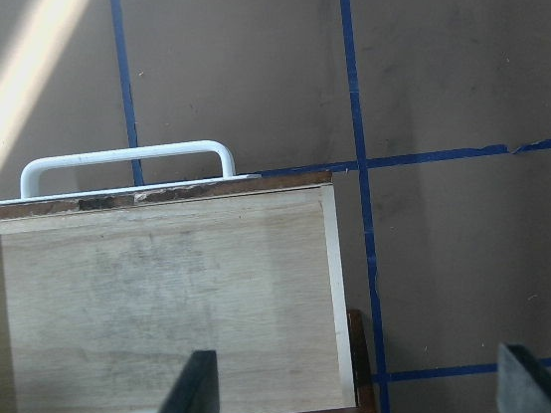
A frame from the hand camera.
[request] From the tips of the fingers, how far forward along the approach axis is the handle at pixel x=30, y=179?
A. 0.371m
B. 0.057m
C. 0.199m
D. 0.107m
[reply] C.
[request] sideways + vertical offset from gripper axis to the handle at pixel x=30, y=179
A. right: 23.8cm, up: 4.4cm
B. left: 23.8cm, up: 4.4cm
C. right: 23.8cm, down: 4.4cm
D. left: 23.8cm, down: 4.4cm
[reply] B.
